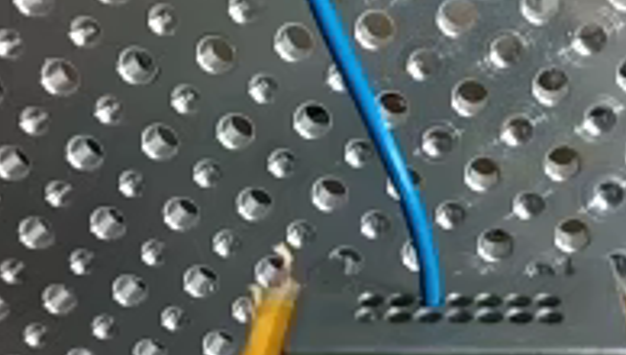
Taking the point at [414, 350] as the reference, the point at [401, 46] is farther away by 11.1 centimeters.
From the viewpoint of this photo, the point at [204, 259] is 26.5 centimeters away.
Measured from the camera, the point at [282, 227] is 25.7 centimeters away.
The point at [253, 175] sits 25.3 centimeters from the camera.
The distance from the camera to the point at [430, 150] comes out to 24.2 centimeters.
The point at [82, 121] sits 25.7 centimeters from the camera.
